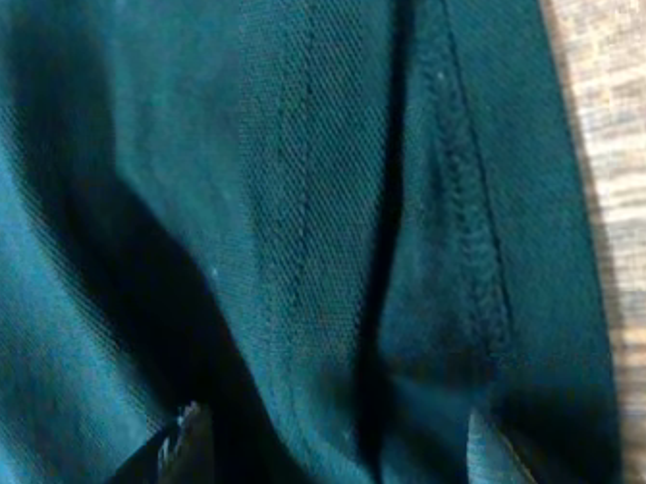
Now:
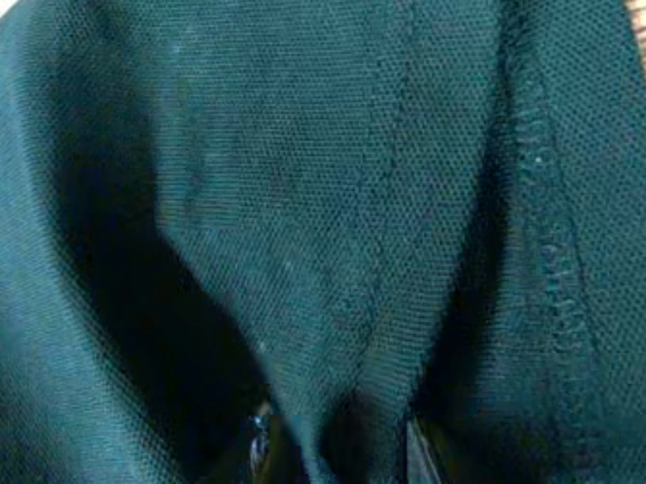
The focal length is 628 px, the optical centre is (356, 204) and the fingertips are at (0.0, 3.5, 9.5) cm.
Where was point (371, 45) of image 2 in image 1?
out of view
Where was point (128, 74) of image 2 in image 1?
[78, 26]
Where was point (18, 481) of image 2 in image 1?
[31, 407]
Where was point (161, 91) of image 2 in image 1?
[109, 40]
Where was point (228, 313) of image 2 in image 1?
[183, 244]
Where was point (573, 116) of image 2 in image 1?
[471, 31]
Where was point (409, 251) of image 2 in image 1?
[330, 169]
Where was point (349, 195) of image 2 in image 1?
[272, 122]
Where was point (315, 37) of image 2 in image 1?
out of view
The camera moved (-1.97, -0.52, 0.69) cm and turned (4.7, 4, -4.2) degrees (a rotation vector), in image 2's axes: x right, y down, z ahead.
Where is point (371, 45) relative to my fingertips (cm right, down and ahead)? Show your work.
Match in image 1: out of view, so can't triangulate
Depth by eye ≈ 10.2 cm
Right of the camera = (x - centre x) * depth / focal length = (371 - 356) * 10.2 / 628 = 0.2 cm
Down from the camera = (y - centre y) * depth / focal length = (45 - 204) * 10.2 / 628 = -2.6 cm
From the fingertips = (right, down, depth) - fingertips = (0.2, -2.6, 10.2) - (0.0, 3.5, 9.5) = (0.2, -6.1, 0.7) cm
Between the fingers? no
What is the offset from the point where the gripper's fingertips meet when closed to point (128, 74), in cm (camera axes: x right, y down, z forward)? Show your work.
Match in image 1: (78, 26)
Lens distortion: small
With the camera's turn undone = (78, 26) rotated by (-4.7, -4, 4.2) degrees = (43, 54)
Parallax in x = 43 - 128 = -85 px
Pixels from centre = 43 - 356 = -313 px
Depth = (focal length * move right - pixels from centre * move ahead) / parallax = (628 * (-1.97) - (-313) * 0.69) / (-85) = (-1237.16 - (-215.97)) / (-85) = -1021.19 / (-85) = 12.0 cm
Right of the camera = (x - centre x) * depth / focal length = (128 - 356) * 12.0 / 628 = -4.4 cm
Down from the camera = (y - centre y) * depth / focal length = (74 - 204) * 12.0 / 628 = -2.5 cm
From the fingertips = (right, down, depth) - fingertips = (-4.4, -2.5, 12.0) - (0.0, 3.5, 9.5) = (-4.4, -6.0, 2.5) cm
Between the fingers? no
